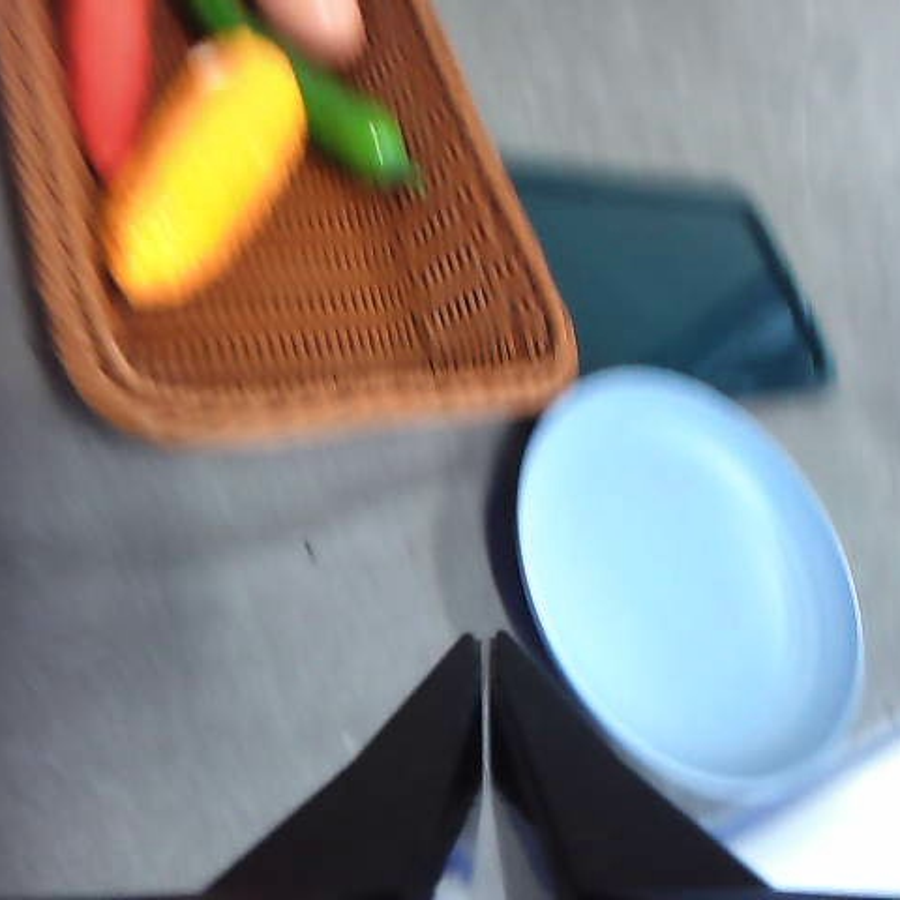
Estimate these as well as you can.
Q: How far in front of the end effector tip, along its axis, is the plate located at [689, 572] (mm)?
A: 269 millimeters ahead.
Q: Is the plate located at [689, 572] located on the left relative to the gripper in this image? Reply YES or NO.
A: NO
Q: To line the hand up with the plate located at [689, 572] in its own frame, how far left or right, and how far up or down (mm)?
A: It's 99 millimeters to the right and 133 millimeters down in the gripper's frame.
